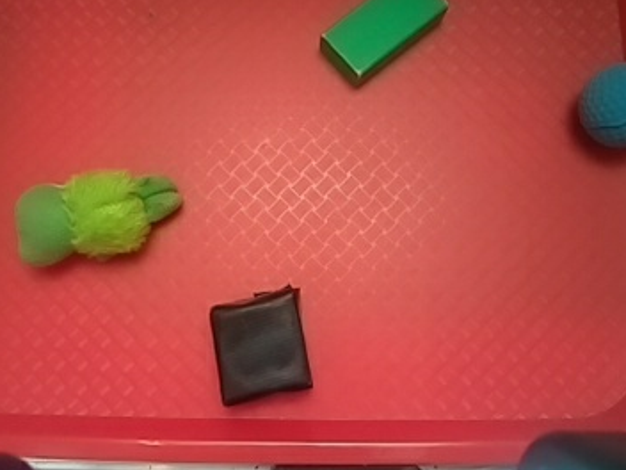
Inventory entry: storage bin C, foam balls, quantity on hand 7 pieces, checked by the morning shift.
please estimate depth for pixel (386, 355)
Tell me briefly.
About 11.6 inches from the camera.
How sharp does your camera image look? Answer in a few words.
Slightly soft and grainy
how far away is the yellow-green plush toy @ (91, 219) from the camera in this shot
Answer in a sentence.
The depth is 10.9 inches.
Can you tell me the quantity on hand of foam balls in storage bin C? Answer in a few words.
7 pieces
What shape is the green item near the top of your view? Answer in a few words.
A rectangular block
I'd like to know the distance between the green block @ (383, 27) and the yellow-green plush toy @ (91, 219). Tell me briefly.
approx 7.0 inches
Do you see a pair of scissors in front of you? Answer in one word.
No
